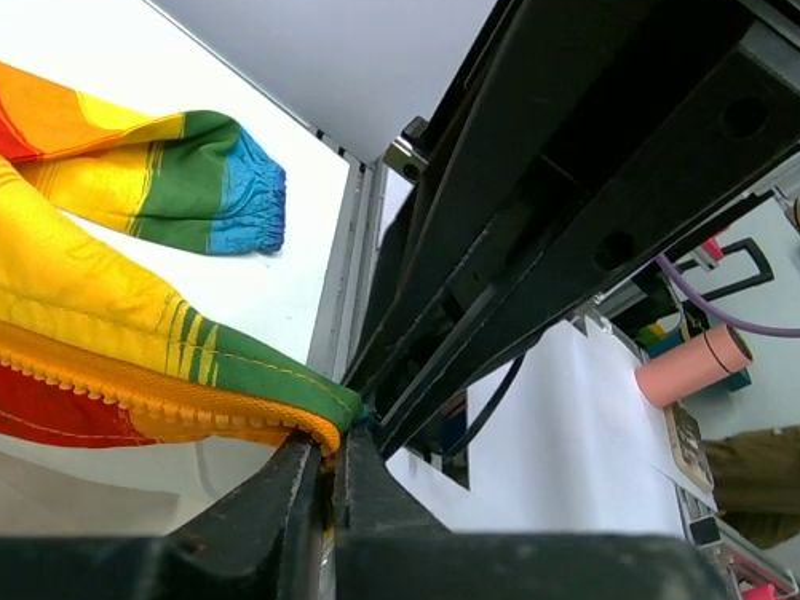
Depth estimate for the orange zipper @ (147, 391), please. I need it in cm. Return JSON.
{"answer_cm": 14.5}
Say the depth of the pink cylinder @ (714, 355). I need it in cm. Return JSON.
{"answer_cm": 80.2}
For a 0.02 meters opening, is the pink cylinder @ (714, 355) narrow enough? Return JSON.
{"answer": false}
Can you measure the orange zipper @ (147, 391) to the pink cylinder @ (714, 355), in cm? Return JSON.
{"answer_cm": 83.2}
